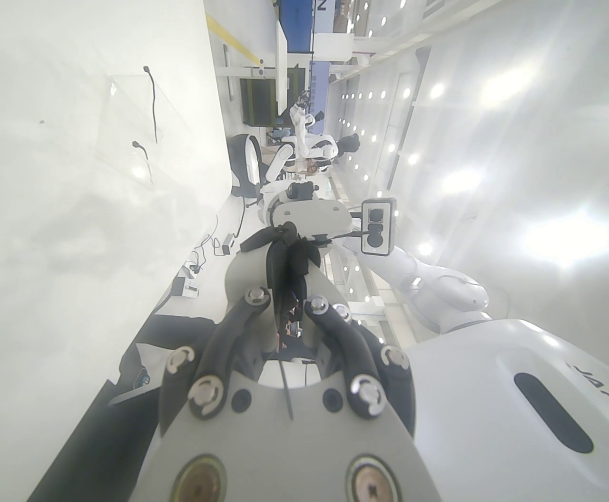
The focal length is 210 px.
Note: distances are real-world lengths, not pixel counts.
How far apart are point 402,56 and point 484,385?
6.926m

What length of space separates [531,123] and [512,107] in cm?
41.6

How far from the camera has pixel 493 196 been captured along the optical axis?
3530 millimetres

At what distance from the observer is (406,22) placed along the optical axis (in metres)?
4.595

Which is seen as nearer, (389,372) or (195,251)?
(389,372)

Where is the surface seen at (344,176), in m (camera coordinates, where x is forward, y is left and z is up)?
(6.301, -1.528, 2.180)

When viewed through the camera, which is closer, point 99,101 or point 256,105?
point 99,101

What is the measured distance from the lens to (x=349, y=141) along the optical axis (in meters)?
2.471

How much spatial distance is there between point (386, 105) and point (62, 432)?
6976mm

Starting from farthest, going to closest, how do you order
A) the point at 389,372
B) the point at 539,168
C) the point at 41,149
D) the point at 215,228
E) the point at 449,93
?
the point at 449,93 → the point at 539,168 → the point at 215,228 → the point at 41,149 → the point at 389,372

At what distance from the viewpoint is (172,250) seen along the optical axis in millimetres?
350

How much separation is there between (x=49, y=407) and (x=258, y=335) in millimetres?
232

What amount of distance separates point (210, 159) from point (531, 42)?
5282mm

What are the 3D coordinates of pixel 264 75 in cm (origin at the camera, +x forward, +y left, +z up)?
(182.8, 24.6, 150.0)

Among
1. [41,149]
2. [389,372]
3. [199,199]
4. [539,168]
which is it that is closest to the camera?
[389,372]

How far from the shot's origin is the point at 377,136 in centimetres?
569.2

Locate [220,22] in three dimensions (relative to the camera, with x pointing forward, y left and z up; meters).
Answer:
(2.053, 0.706, 2.202)

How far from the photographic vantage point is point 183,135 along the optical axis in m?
0.374

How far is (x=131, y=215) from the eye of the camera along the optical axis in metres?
0.260

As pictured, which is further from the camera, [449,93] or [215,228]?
[449,93]

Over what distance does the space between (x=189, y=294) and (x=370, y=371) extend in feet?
5.576

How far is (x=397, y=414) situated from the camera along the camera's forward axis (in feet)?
0.201

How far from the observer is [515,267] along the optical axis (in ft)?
10.832
